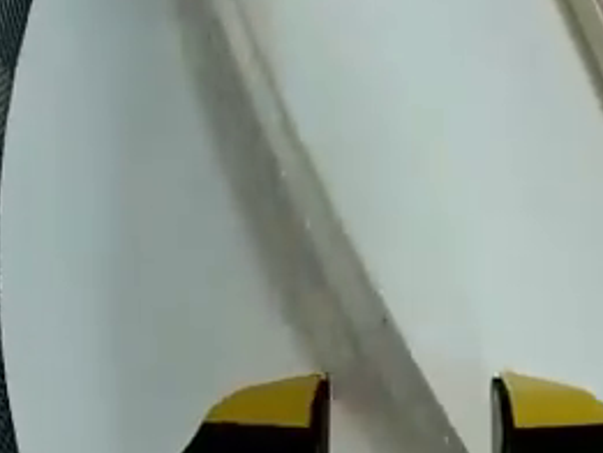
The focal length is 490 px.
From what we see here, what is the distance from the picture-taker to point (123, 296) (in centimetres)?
15.1

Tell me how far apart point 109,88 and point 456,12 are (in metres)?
0.136

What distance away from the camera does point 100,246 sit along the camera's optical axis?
6.13 inches

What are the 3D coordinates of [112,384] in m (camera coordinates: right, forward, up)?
(-0.063, 0.145, -0.052)

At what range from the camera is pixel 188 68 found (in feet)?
0.554

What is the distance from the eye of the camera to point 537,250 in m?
0.144

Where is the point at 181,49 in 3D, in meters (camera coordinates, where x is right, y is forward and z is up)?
(-0.047, 0.171, 0.064)

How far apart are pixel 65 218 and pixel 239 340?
0.075m

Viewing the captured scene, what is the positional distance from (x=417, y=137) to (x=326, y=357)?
3.02 inches

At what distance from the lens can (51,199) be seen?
0.528 ft

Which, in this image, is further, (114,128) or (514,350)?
(114,128)

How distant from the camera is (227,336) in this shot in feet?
0.480

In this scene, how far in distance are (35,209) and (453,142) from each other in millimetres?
151

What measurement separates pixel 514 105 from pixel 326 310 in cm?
9.6

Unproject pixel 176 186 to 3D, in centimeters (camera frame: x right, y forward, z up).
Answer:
(-4.2, 15.9, 1.3)

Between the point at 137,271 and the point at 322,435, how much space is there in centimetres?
8.7

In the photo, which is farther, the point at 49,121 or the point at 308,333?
the point at 49,121

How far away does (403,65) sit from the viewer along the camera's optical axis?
0.163m

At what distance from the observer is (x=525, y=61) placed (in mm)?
160

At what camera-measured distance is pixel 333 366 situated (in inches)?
5.59
